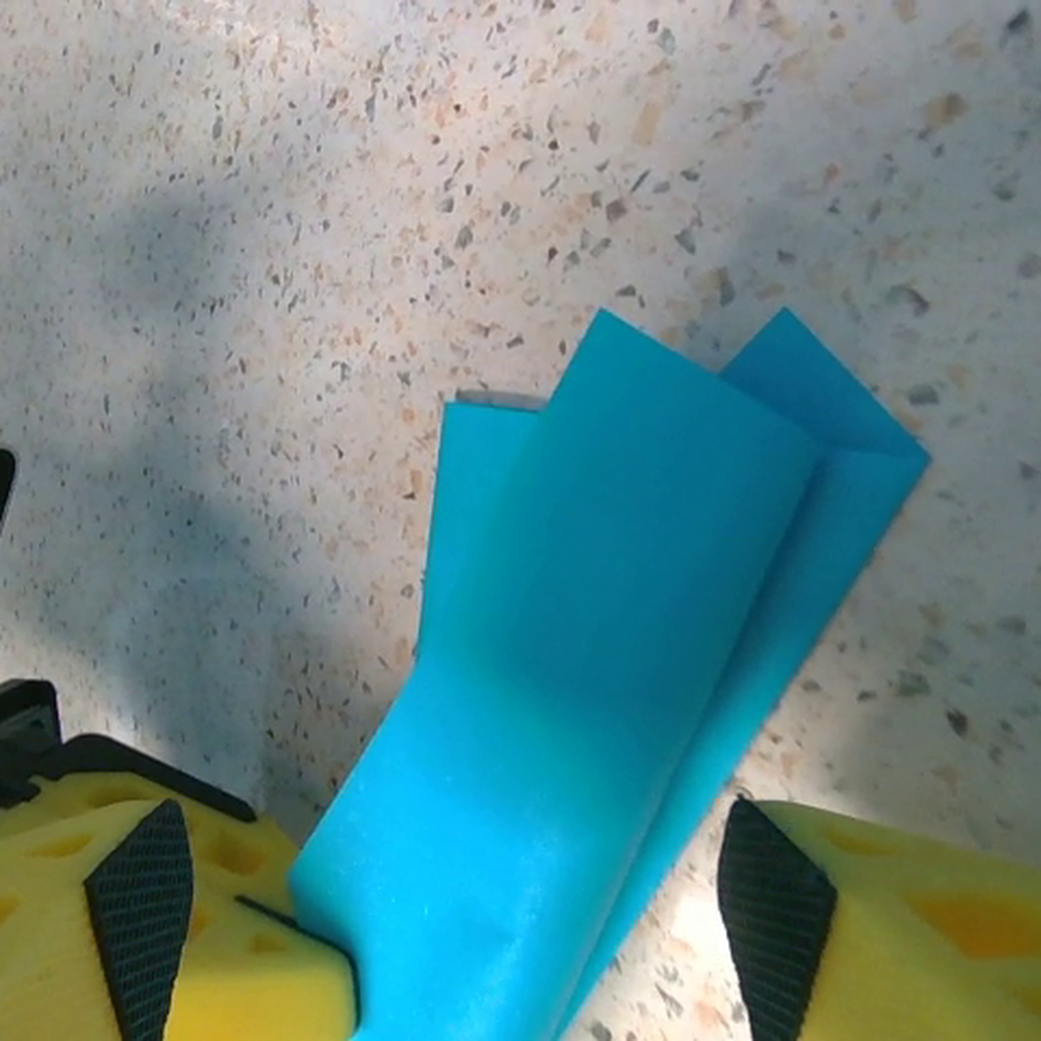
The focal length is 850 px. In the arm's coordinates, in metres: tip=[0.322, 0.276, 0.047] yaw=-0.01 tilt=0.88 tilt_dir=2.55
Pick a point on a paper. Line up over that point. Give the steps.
Paper: at (647, 543)
Going straight down, the gripper lands at: (560, 802)
Error right in the picture: about 0.012 m
Error up in the picture: about 0.032 m
Picture right, in the arm's axes = (cos(yaw), sin(yaw)) = (cos(-0.01), sin(-0.01)) = (1.000, -0.010)
Picture up, in the arm's axes = (-sin(yaw), cos(yaw)) = (0.010, 1.000)
Move = error right * picture right + error up * picture up = 0.012 * (1.000, -0.010) + 0.032 * (0.010, 1.000) = (0.012, 0.032) m
Target = tip + move = (0.322, 0.276) + (0.012, 0.032) = (0.334, 0.308) m
Distance to move = sqrt(0.012^2 + 0.032^2) = 0.034 m
Already lined up (within 0.02 m)? 0.034 >= 0.02, so no
